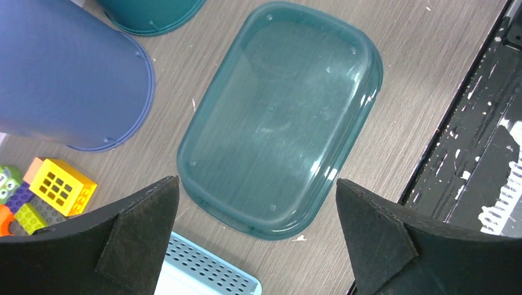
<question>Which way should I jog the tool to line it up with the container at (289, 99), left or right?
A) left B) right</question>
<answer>B) right</answer>
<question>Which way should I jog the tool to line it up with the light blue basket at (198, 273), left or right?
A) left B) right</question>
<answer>A) left</answer>
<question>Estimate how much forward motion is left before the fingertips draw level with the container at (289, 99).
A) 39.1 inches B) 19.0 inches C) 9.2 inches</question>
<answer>C) 9.2 inches</answer>
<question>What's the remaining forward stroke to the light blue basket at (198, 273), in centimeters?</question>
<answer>2.4 centimeters</answer>
